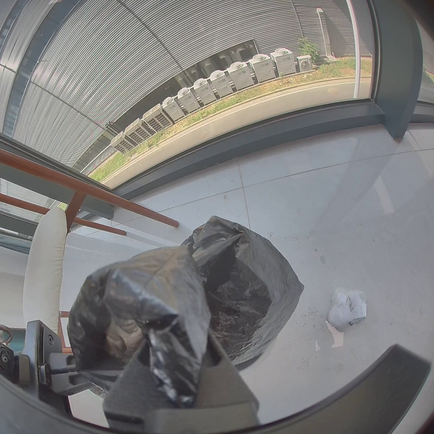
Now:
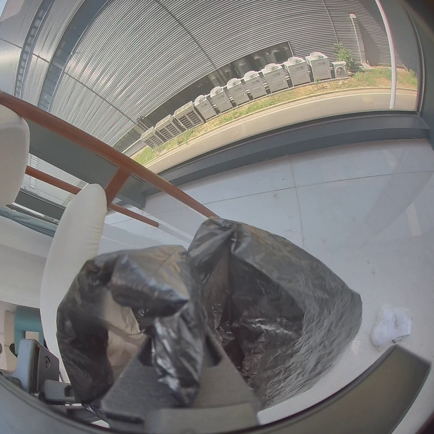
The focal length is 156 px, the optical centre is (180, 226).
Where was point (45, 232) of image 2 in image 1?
[20, 250]
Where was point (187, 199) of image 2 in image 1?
[142, 210]
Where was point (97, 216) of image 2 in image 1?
[59, 237]
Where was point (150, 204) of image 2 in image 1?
[118, 214]
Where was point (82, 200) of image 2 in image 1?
[47, 225]
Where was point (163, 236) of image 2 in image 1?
[132, 243]
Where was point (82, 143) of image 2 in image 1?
[41, 175]
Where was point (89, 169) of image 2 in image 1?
[56, 186]
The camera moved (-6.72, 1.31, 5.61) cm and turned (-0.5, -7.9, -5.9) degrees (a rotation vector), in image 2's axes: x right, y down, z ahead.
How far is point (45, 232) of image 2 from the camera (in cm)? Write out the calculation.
Match in image 1: (20, 250)
Lens distortion: too large to triangulate
Estimated depth ≈ 199.7 cm
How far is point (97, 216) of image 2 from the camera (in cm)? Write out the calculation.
Match in image 1: (59, 237)
Lens distortion: too large to triangulate
Estimated depth ≈ 24.3 cm
